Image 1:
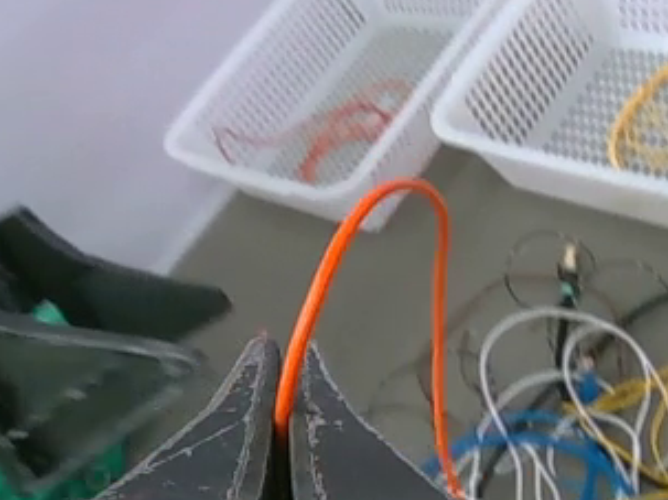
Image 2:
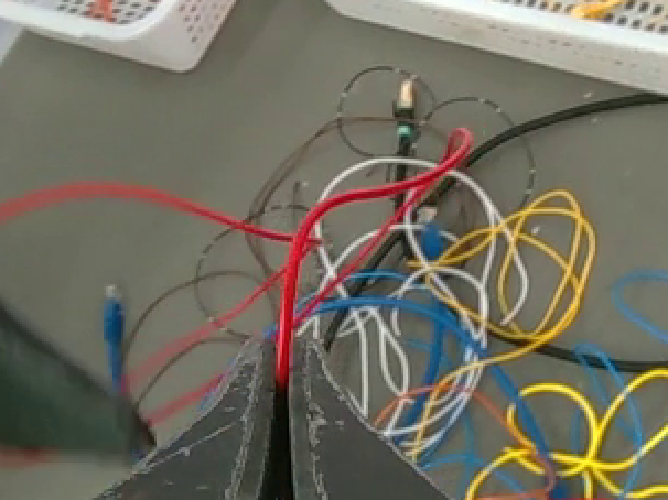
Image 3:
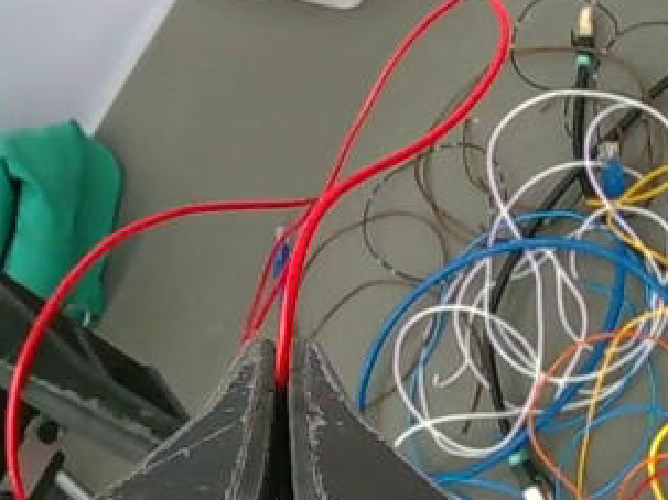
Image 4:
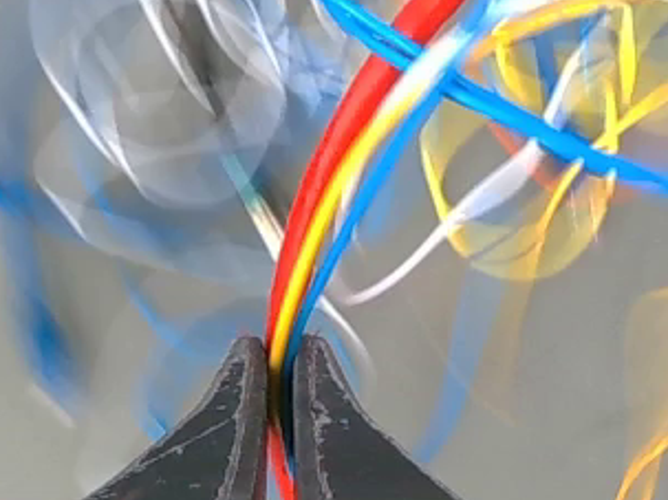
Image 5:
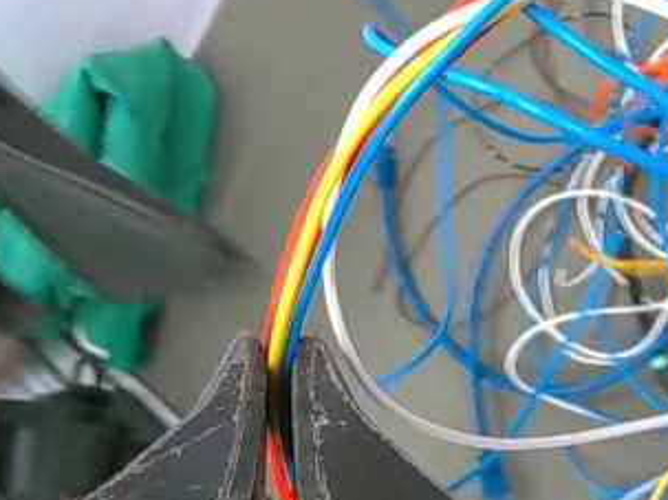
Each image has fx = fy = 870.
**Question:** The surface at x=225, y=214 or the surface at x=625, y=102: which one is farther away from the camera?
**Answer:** surface at x=225, y=214

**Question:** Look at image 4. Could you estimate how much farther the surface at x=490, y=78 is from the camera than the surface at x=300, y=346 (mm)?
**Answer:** 197

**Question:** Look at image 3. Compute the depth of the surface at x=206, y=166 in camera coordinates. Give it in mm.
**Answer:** 711

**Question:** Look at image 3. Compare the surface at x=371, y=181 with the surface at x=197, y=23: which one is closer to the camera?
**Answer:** surface at x=371, y=181

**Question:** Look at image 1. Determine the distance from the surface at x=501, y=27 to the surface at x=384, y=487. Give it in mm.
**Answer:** 720

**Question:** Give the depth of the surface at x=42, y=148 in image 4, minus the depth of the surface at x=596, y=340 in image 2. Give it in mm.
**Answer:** -164

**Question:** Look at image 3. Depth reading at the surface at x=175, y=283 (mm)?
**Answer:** 682

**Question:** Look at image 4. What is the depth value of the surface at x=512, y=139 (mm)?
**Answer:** 335

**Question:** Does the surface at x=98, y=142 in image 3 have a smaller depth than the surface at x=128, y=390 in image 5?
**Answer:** no

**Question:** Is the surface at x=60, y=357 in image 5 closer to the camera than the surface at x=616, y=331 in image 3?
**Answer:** no

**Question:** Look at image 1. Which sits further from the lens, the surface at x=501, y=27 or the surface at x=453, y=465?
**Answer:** surface at x=501, y=27

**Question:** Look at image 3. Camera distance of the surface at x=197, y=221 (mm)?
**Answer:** 693

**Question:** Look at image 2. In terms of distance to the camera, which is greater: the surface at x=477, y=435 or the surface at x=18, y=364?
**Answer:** surface at x=477, y=435

